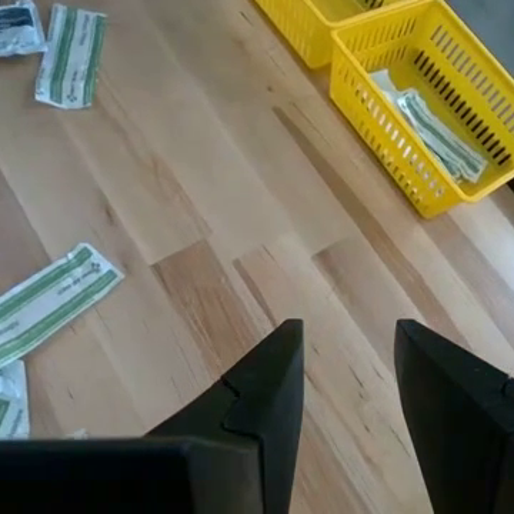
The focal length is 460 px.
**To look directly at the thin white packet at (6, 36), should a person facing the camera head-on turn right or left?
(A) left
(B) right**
(B)

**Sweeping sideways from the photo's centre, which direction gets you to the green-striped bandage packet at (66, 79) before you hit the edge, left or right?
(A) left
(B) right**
(A)

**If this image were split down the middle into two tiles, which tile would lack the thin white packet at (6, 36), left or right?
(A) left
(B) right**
(B)

